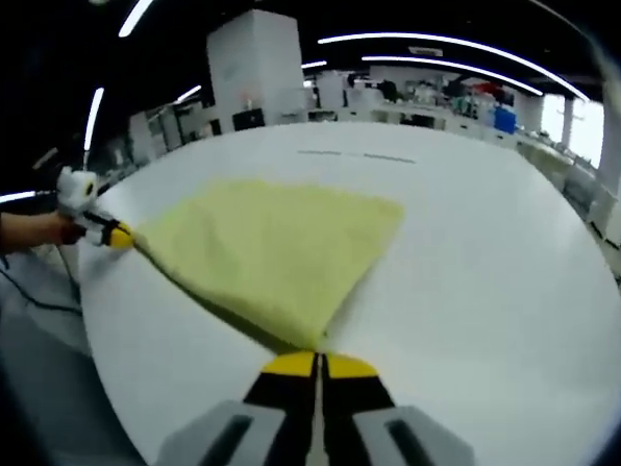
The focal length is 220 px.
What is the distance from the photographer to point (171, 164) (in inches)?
33.74

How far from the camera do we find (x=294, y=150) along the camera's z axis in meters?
0.57

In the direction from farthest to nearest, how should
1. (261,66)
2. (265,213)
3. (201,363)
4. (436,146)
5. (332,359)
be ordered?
(261,66), (436,146), (265,213), (201,363), (332,359)

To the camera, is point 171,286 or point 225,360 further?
point 171,286

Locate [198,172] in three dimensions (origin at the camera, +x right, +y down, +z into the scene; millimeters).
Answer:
(-329, -182, 569)

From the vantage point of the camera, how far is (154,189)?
0.55 metres

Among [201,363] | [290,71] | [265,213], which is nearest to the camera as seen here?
[201,363]

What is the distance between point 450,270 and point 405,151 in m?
0.41

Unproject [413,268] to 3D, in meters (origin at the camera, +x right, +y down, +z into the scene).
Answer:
(0.086, 0.029, 0.167)

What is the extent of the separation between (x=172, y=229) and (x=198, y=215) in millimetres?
48

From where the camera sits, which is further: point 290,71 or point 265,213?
point 290,71

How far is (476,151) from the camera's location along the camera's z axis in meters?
0.51

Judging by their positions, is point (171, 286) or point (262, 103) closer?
point (171, 286)

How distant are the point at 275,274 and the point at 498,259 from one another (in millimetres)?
216

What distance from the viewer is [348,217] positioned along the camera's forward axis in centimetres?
24.3

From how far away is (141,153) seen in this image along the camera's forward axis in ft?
13.60

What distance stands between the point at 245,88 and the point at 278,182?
311.6 cm

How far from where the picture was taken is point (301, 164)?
17.83 inches

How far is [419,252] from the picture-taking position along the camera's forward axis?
0.601 feet

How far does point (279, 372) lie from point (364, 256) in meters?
0.13

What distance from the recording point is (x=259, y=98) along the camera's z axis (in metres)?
2.57

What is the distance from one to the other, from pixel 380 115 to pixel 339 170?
93.58 inches

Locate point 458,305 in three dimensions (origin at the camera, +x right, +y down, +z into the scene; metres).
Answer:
(0.108, 0.051, 0.126)
